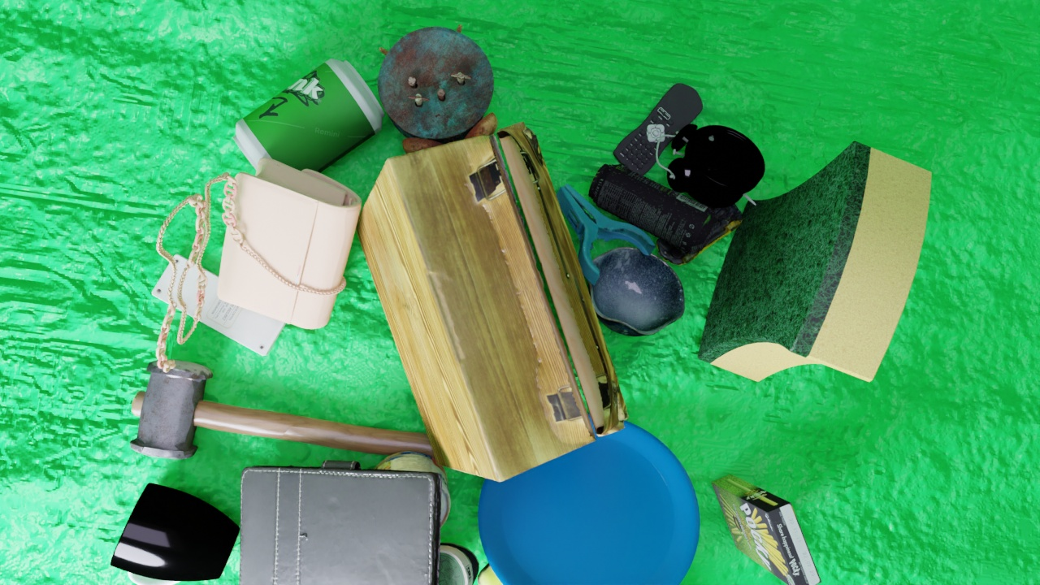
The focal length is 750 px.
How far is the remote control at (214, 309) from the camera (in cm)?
79.6
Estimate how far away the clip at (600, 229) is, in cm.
80.1
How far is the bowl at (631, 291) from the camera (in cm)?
81.1
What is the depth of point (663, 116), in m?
0.85
